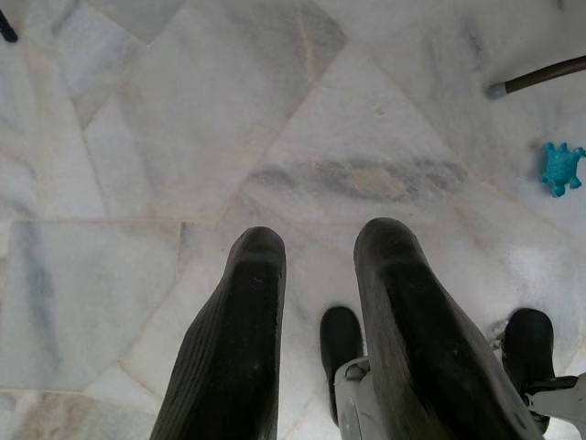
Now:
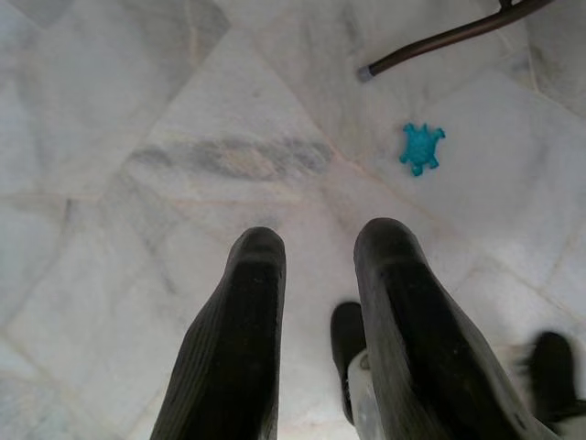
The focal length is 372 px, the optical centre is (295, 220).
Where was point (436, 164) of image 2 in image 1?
[578, 184]
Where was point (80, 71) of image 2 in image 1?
[186, 88]
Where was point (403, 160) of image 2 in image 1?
[543, 180]
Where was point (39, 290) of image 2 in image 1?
[158, 318]
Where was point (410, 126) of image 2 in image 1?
[549, 145]
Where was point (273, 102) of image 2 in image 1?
[399, 120]
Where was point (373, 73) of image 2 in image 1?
[508, 91]
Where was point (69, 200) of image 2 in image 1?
[183, 224]
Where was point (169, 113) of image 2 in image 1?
[288, 131]
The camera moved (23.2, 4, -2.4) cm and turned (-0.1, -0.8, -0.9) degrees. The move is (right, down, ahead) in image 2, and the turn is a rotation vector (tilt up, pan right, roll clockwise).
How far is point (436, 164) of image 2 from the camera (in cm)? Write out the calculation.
Match in image 1: (578, 184)
Lens distortion: small
Without the rotation = (578, 184) rotated by (0.1, 0.8, 0.9) degrees = (587, 187)
Disparity in x = 587 − 436 = 151 px
Pixels from centre = 587 − 295 = 292 px
Depth = (focal length × move right − pixels from centre × move ahead) ÷ disparity = (372 × 23.2 − 292 × (-2.4)) ÷ 151 = (8630.4 − (-700.8)) ÷ 151 = 9331.2 ÷ 151 = 61.8 cm
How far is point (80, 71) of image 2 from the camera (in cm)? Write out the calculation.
Match in image 1: (186, 88)
Lens distortion: small
Without the rotation = (186, 88) rotated by (0.1, 0.8, 0.9) degrees = (194, 86)
Disparity in x = 194 − 80 = 114 px
Pixels from centre = 194 − 295 = -101 px
Depth = (focal length × move right − pixels from centre × move ahead) ÷ disparity = (372 × 23.2 − (-101) × (-2.4)) ÷ 114 = (8630.4 − 242.4) ÷ 114 = 8388 ÷ 114 = 73.6 cm
